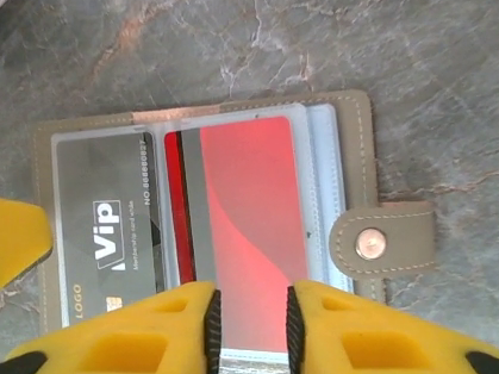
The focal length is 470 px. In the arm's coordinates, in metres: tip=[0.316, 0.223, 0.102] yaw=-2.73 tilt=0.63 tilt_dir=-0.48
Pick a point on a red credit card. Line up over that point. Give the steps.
Red credit card: pixel (241, 225)
Spot straight below the gripper: (328, 243)
Gap right in the picture: about -0.038 m
Gap up in the picture: about -0.001 m
Picture right, in the arm's axes = (cos(yaw), sin(yaw)) = (cos(-2.73), sin(-2.73)) = (-0.916, -0.400)
Picture up, in the arm's axes = (-sin(yaw), cos(yaw)) = (0.400, -0.916)
Move = gap right * picture right + gap up * picture up = -0.038 * (-0.916, -0.400) + (-0.001) * (0.400, -0.916) = (0.034, 0.016) m
Target = tip + move = (0.316, 0.223) + (0.034, 0.016) = (0.350, 0.239) m
Length of the move = sqrt(0.034^2 + 0.016^2) = 0.038 m
Lined up before the move (within 0.02 m)? 0.038 >= 0.02, so no
